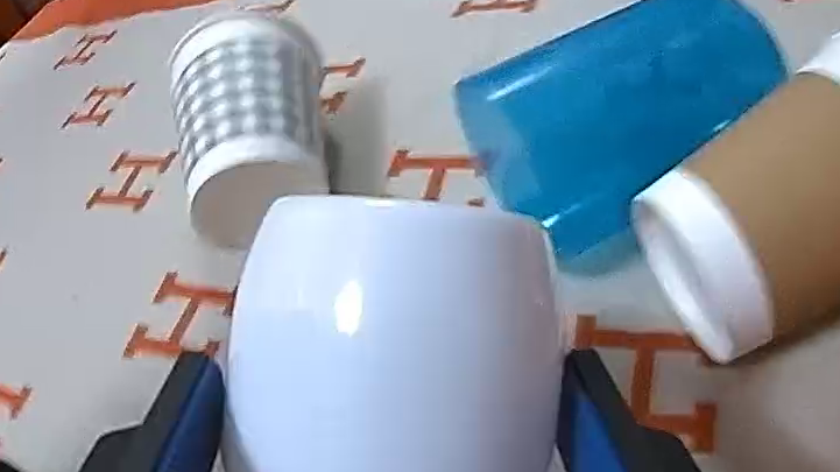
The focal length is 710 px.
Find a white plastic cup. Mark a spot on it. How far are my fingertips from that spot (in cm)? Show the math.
Where the fingertips would meet: at (392, 374), depth ≈ 12.9 cm
White plastic cup: at (245, 74), depth ≈ 27.2 cm
Forward = object depth − fingertip depth = 27.2 − 12.9 = 14.3 cm
Right of the fingertips ≈ -5.6 cm
Down from the fingertips ≈ -7.7 cm
Total distance = √(forward² + right² + down²) = √(14.3² + (-5.6)² + (-7.7)²) = 17.2 cm
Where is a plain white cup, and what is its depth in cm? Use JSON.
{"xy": [394, 336], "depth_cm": 9.3}
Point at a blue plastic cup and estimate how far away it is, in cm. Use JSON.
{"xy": [588, 115], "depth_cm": 20.2}
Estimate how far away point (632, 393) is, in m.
0.188
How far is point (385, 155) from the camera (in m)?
0.305
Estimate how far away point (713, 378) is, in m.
0.182
